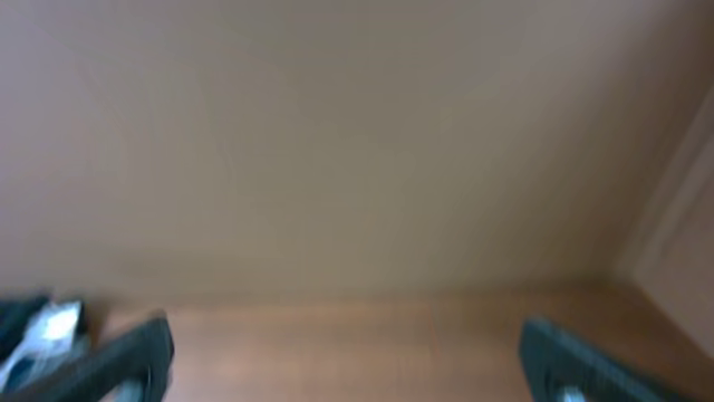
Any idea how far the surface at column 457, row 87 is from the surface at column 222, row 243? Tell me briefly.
~0.504 m
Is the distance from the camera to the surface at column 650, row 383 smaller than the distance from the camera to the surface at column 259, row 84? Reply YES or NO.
YES.
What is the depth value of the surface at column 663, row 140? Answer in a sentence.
Its depth is about 0.586 m.
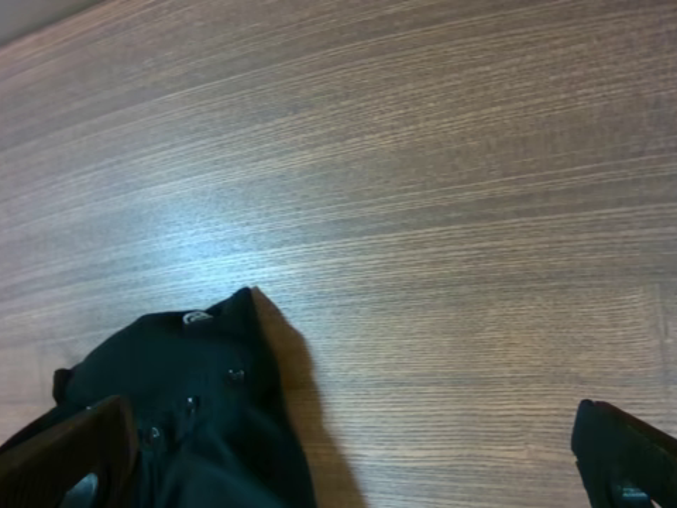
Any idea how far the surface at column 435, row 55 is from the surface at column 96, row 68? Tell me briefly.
~0.290 m
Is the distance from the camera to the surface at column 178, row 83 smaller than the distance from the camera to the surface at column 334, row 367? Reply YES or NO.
NO.
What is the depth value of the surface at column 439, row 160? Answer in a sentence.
Its depth is about 0.287 m.
